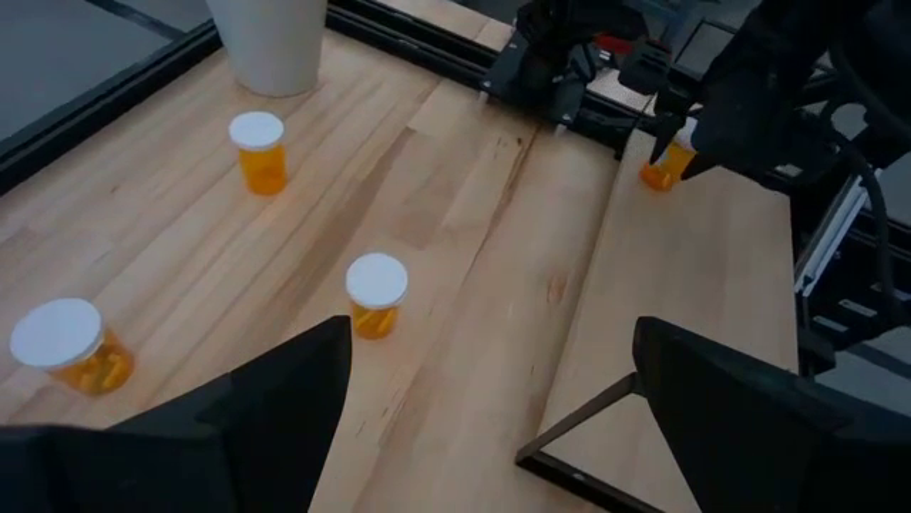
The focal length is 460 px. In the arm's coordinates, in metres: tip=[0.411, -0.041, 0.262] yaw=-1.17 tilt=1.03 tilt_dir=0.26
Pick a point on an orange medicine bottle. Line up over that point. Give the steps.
Orange medicine bottle: pixel (258, 127)
Spot straight below the gripper: below the image
Offset right in the image ≈ -0.151 m
Offset up in the image ≈ 0.292 m
Image right, in the arm's axes = (cos(yaw), sin(yaw)) = (cos(-1.17), sin(-1.17)) = (0.390, -0.921)
Image up, in the arm's axes = (-sin(yaw), cos(yaw)) = (0.921, 0.390)
Move = offset right × image right + offset up × image up = -0.151 × (0.390, -0.921) + 0.292 × (0.921, 0.390) = (0.210, 0.253) m
Goal = tip + move = (0.411, -0.041) + (0.210, 0.253) = (0.621, 0.212) m
Length of the move = √(0.210² + 0.253²) = 0.329 m
Lined up to begin with (within 0.02 m)? 0.329 ≥ 0.02, so no
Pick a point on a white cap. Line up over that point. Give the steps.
White cap: pixel (59, 334)
Spot straight below the gripper: below the image
Offset right in the image ≈ -0.215 m
Offset up in the image ≈ 0.084 m
Image right, in the arm's axes = (cos(yaw), sin(yaw)) = (cos(-1.17), sin(-1.17)) = (0.390, -0.921)
Image up, in the arm's axes = (-sin(yaw), cos(yaw)) = (0.921, 0.390)
Move = offset right × image right + offset up × image up = -0.215 × (0.390, -0.921) + 0.084 × (0.921, 0.390) = (-0.006, 0.231) m
Goal = tip + move = (0.411, -0.041) + (-0.006, 0.231) = (0.405, 0.190) m
Length of the move = √((-0.006)² + 0.231²) = 0.231 m
Lined up to begin with (within 0.02 m)? 0.231 ≥ 0.02, so no
